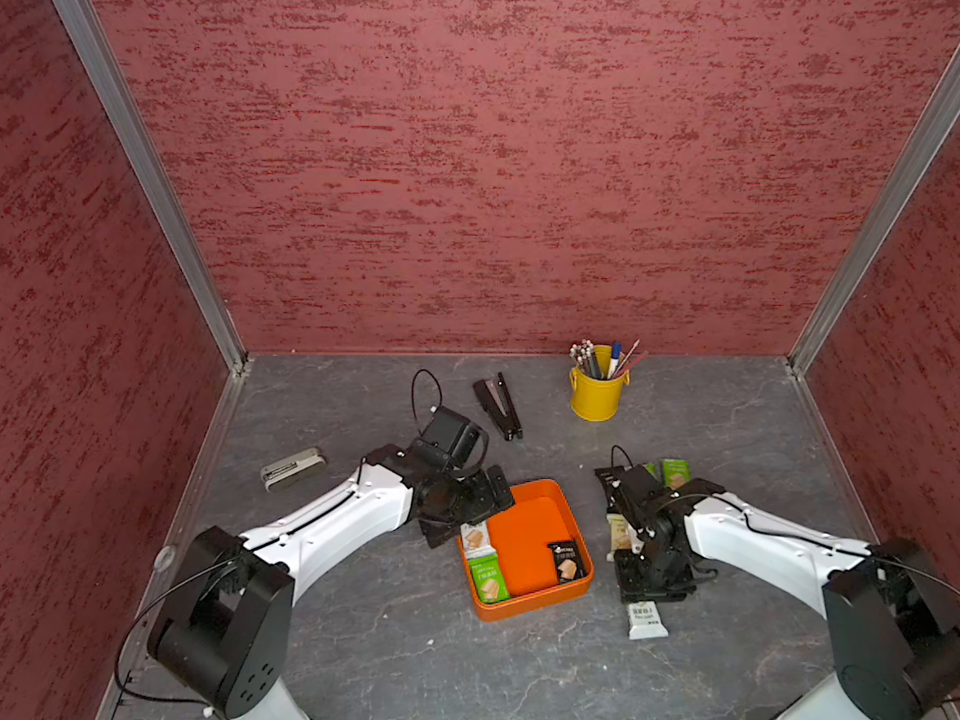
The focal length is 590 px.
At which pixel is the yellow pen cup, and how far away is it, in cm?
(595, 399), 111.3 cm
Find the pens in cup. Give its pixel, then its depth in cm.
(609, 360), 109.7 cm
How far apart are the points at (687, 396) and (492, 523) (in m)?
0.491
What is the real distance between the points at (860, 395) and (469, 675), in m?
0.850
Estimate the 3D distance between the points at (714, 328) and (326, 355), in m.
0.805
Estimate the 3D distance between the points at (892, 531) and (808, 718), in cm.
54.3
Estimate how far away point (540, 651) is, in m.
0.860
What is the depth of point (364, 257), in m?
1.082
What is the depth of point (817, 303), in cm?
116.4
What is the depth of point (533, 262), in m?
1.092
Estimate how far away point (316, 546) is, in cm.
51.0
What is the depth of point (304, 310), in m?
1.181
